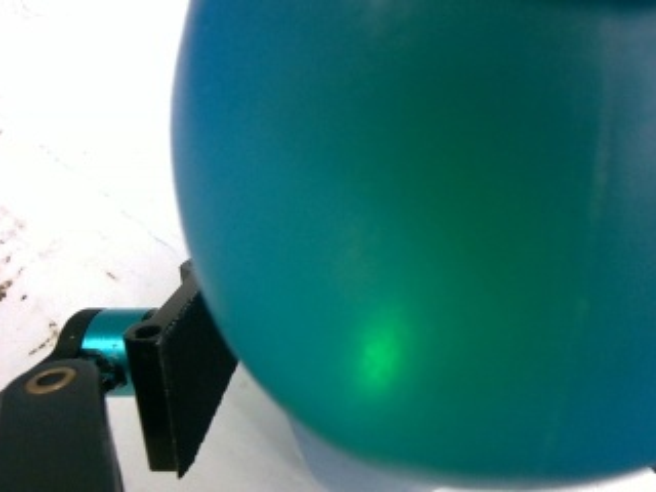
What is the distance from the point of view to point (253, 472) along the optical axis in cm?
16.6

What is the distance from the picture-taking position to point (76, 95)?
0.838ft

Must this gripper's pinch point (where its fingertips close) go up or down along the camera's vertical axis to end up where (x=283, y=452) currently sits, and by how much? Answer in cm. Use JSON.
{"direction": "down", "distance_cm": 7.1}

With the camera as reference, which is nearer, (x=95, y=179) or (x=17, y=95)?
(x=95, y=179)

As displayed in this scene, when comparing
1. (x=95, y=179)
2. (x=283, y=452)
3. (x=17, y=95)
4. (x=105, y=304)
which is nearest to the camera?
(x=283, y=452)

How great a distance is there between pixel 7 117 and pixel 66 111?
0.030 m

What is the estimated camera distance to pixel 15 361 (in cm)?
18.5

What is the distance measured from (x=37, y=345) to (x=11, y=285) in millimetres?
33

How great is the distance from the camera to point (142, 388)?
0.074 metres

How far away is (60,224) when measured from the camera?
0.707ft

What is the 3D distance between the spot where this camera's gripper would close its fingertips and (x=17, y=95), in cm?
25.2

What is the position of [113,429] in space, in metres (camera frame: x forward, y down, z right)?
(0.173, 0.070, -0.081)

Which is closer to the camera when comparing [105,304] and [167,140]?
[105,304]

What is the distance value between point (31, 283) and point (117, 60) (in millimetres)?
144

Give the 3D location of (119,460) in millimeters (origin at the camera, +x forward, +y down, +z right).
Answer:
(167, 79, -76)

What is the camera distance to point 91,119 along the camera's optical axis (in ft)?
0.811

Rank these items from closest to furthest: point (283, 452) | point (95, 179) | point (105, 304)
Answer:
point (283, 452) < point (105, 304) < point (95, 179)

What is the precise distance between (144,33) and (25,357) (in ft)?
0.661

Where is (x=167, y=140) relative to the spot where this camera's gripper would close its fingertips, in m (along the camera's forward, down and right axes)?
(0.129, -0.062, -0.100)

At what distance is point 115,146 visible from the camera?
0.781 feet

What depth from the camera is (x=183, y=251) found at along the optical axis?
209 mm

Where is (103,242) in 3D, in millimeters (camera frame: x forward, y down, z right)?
(211, -1, -103)

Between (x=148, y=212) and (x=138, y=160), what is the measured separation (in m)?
0.033

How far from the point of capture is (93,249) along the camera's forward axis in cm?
20.9
